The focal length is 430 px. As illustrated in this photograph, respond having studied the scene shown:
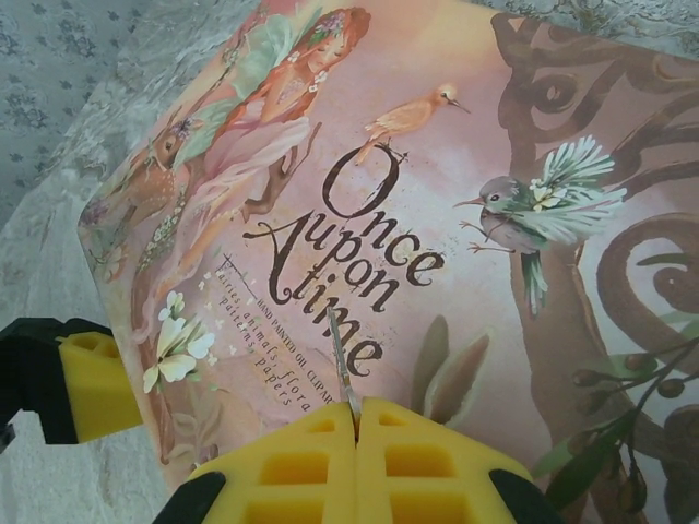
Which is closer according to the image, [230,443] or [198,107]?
[230,443]

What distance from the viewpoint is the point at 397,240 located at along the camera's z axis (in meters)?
0.120

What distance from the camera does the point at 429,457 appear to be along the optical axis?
0.071m

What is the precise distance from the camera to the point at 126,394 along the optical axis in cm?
20.6

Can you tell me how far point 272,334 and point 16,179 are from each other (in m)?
0.614

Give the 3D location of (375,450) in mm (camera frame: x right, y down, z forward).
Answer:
(4, 31, 69)

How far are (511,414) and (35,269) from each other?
19.16 inches

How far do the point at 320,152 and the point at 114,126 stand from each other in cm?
41.0

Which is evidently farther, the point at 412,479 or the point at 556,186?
the point at 556,186

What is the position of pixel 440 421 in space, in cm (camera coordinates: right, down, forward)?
(2.0, 3.6, 9.6)

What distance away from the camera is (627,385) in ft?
0.266

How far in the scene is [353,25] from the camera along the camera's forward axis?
168mm

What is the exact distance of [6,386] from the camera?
7.55 inches

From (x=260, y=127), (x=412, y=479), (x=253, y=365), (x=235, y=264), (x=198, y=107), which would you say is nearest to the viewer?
(x=412, y=479)

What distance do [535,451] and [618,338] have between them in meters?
0.028

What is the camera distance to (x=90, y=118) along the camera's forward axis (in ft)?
1.659

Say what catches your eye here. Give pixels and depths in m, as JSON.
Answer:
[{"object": "key", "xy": [341, 366], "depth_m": 0.111}]

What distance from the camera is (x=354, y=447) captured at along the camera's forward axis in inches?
2.78
